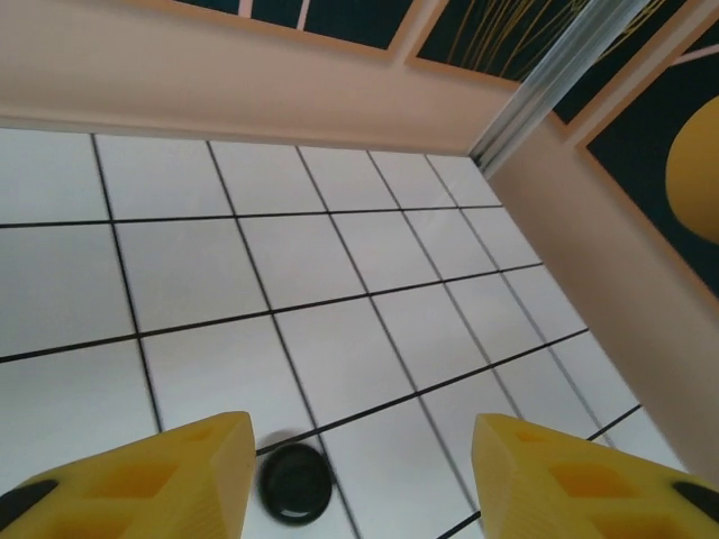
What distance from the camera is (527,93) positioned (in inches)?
24.98

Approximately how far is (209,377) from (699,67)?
0.607 m

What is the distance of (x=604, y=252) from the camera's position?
23.38 inches

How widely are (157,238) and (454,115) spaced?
1.464 feet

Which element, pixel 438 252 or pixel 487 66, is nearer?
pixel 438 252

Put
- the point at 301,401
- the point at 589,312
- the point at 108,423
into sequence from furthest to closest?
the point at 589,312 → the point at 301,401 → the point at 108,423

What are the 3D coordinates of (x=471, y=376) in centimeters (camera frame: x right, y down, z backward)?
(10.7, 9.8, -41.7)

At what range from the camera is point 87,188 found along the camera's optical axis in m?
0.349

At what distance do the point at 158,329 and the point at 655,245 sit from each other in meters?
0.566

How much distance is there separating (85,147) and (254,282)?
0.598 ft

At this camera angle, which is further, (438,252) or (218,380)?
(438,252)

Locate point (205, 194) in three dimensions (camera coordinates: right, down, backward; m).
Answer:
(-0.137, -0.069, -0.399)

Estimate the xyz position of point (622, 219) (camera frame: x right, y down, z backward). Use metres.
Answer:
(0.346, -0.068, -0.574)

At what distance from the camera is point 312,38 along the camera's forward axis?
433 mm

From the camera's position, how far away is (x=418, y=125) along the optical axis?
1.999 ft

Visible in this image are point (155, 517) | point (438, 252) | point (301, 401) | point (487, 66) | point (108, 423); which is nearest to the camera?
point (155, 517)

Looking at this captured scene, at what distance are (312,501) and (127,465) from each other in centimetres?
23.2

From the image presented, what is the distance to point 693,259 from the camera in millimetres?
519

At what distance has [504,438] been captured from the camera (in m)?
0.077

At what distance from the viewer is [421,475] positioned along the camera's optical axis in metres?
0.336

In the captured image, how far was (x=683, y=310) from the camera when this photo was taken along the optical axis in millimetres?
528

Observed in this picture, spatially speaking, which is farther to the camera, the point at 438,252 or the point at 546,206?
the point at 546,206

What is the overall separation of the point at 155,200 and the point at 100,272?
0.084 m
